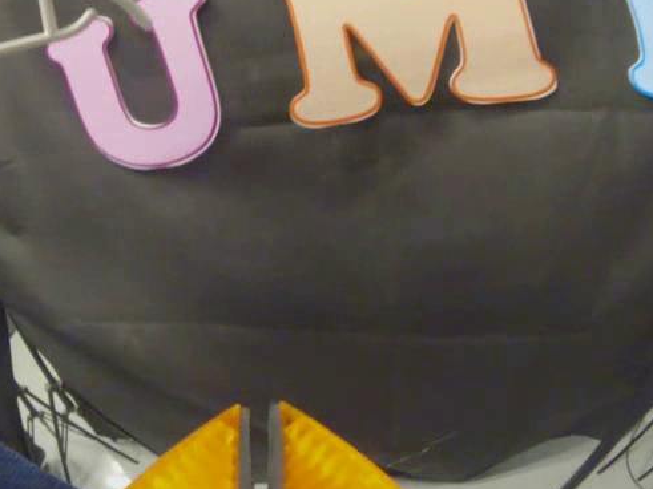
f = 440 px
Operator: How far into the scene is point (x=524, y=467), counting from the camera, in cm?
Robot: ~90.5 cm.
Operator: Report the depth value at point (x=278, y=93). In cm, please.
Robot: ~50.0 cm.
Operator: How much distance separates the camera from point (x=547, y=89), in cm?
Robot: ~44.9 cm.
